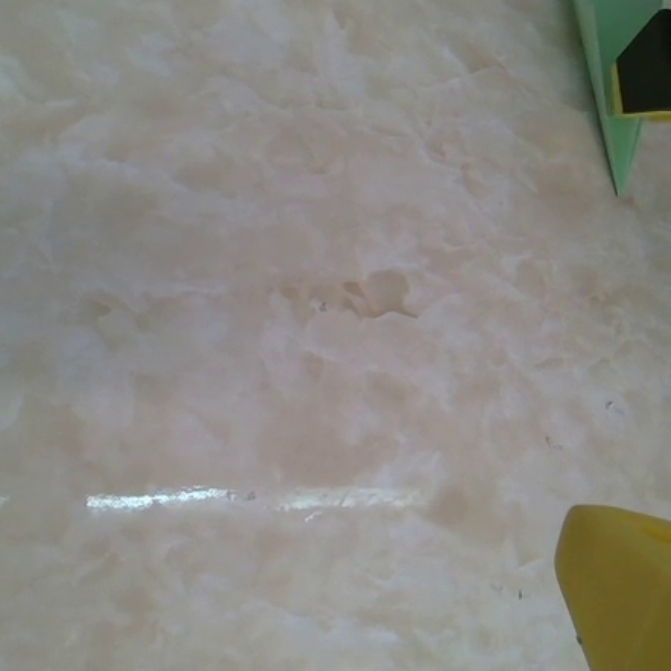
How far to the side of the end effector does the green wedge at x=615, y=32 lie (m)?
Right: 0.212 meters
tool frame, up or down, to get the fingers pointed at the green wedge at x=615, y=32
Up
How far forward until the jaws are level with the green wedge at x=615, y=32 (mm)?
Roughly 327 millimeters
